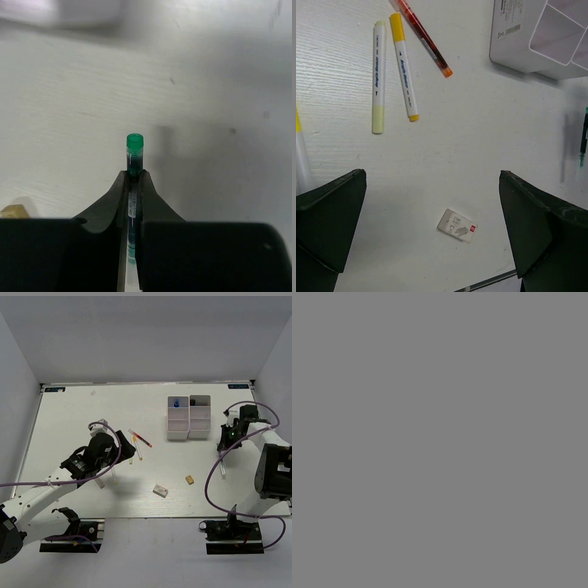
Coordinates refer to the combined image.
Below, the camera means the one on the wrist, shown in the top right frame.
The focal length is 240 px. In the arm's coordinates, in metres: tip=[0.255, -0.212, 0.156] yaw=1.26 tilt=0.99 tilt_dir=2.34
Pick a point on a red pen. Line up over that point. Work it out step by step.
Red pen: at (424, 38)
Going straight down, the gripper lands at: (361, 157)
Offset right in the image ≈ 0.073 m
Offset up in the image ≈ 0.143 m
Image right, in the arm's axes = (cos(yaw), sin(yaw)) = (cos(1.26), sin(1.26)) = (0.306, 0.952)
Image up, in the arm's axes = (-sin(yaw), cos(yaw)) = (-0.952, 0.306)
Move = offset right × image right + offset up × image up = 0.073 × (0.306, 0.952) + 0.143 × (-0.952, 0.306) = (-0.114, 0.113) m
Goal = tip + move = (0.255, -0.212) + (-0.114, 0.113) = (0.141, -0.099) m
Length of the move = √((-0.114)² + 0.113²) = 0.161 m
Lined up before the move (within 0.02 m)? 0.161 ≥ 0.02, so no
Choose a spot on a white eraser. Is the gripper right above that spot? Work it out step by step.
White eraser: at (458, 225)
Going straight down, the gripper lands at: (361, 157)
Offset right in the image ≈ 0.126 m
Offset up in the image ≈ -0.099 m
Image right, in the arm's axes = (cos(yaw), sin(yaw)) = (cos(1.26), sin(1.26)) = (0.306, 0.952)
Image up, in the arm's axes = (-sin(yaw), cos(yaw)) = (-0.952, 0.306)
Move = offset right × image right + offset up × image up = 0.126 × (0.306, 0.952) + (-0.099) × (-0.952, 0.306) = (0.133, 0.090) m
Goal = tip + move = (0.255, -0.212) + (0.133, 0.090) = (0.388, -0.122) m
Length of the move = √(0.133² + 0.090²) = 0.161 m
Lined up (within 0.02 m)? 0.161 ≥ 0.02, so no
